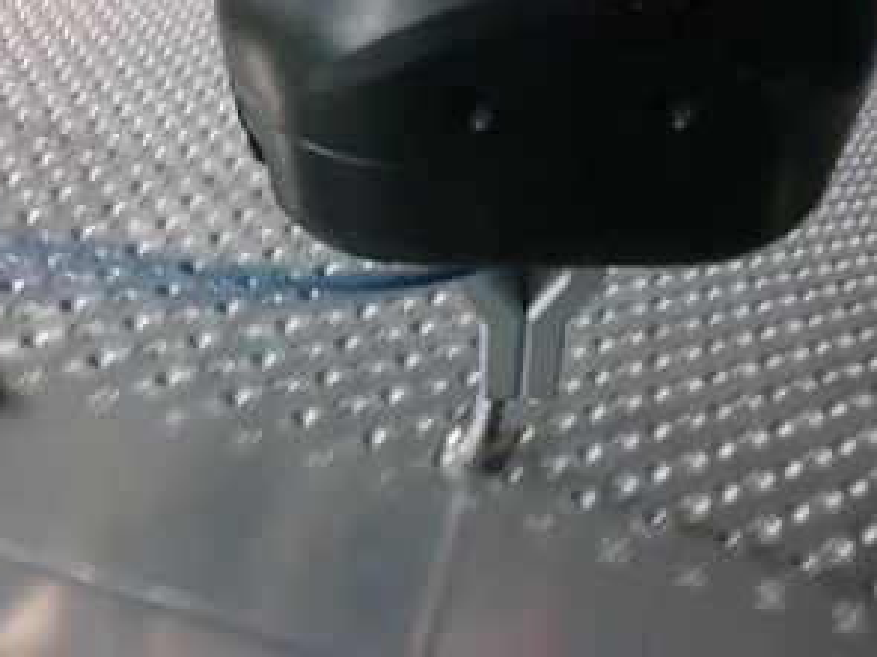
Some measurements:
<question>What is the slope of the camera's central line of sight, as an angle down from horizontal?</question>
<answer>34 deg</answer>
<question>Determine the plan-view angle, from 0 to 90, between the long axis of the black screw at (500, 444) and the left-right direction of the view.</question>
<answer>65 deg</answer>
